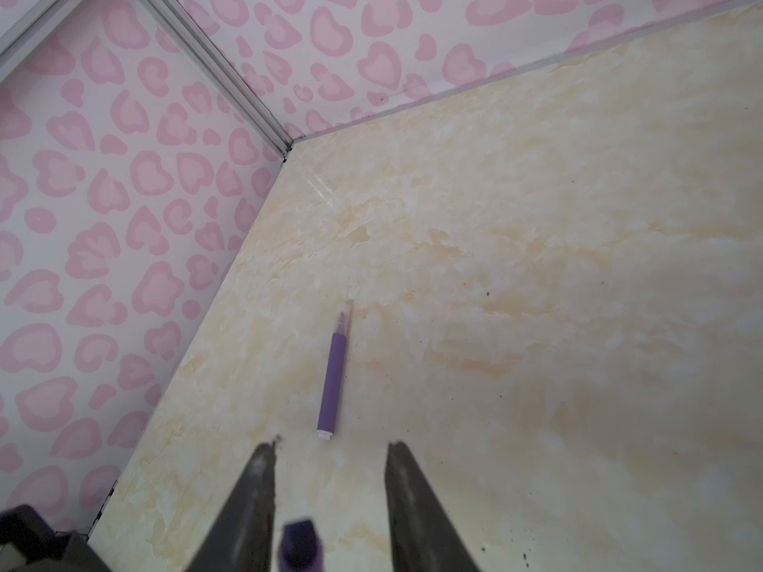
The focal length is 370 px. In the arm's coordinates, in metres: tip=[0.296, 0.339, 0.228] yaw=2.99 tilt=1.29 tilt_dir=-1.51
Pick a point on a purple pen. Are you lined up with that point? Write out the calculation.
Purple pen: pixel (333, 374)
Where the gripper would land if lowered vertically: (542, 553)
Gap right in the picture ≈ -0.141 m
Gap up in the picture ≈ 0.144 m
Picture right, in the arm's axes = (cos(yaw), sin(yaw)) = (cos(2.99), sin(2.99)) = (-0.989, 0.151)
Picture up, in the arm's axes = (-sin(yaw), cos(yaw)) = (-0.151, -0.989)
Move = gap right × picture right + gap up × picture up = -0.141 × (-0.989, 0.151) + 0.144 × (-0.151, -0.989) = (0.118, -0.164) m
Target = tip + move = (0.296, 0.339) + (0.118, -0.164) = (0.414, 0.175) m
Distance to move = √(0.118² + (-0.164)²) = 0.202 m
Lined up (within 0.02 m)? 0.202 ≥ 0.02, so no
